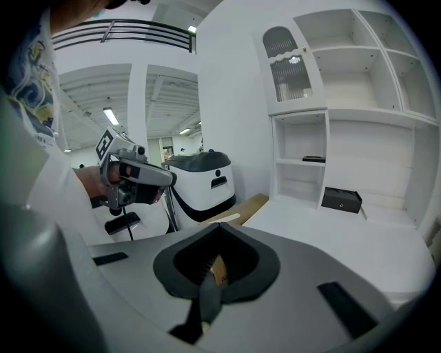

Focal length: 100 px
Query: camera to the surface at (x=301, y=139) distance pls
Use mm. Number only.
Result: 574
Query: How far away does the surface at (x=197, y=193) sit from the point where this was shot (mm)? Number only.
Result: 689
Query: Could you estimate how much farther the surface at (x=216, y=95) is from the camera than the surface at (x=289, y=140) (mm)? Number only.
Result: 422
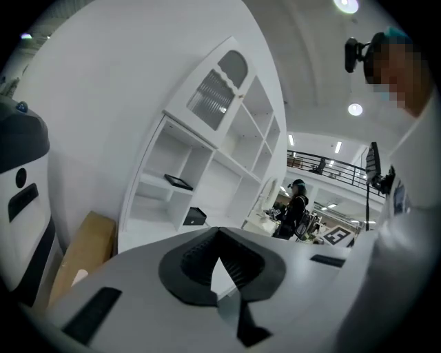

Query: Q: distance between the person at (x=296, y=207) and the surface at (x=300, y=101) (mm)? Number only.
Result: 4959
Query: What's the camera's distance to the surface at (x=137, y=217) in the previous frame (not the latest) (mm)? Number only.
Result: 381
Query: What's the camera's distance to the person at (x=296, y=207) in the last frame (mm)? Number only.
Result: 1244
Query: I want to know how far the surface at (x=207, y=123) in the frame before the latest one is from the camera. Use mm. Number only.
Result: 1283
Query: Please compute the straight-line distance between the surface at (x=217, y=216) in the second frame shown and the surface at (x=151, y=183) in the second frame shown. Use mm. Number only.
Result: 766
